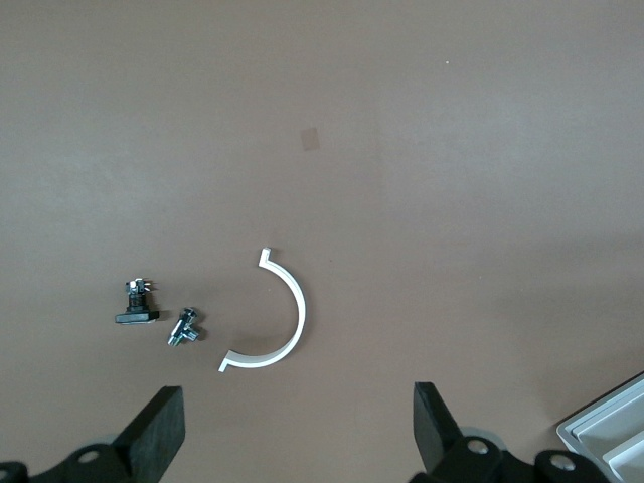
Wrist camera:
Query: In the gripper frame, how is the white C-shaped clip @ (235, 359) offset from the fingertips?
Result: Left 12.1 centimeters / down 14.0 centimeters / forward 39.4 centimeters
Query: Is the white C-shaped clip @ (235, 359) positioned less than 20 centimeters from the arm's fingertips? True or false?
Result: False
